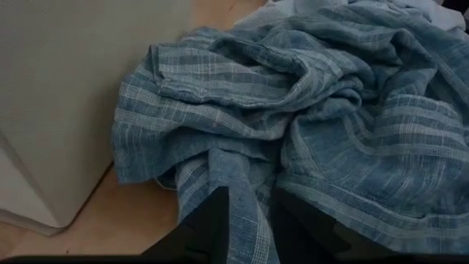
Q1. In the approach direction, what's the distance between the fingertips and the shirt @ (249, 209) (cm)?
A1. 2.0

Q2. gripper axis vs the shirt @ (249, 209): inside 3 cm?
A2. yes

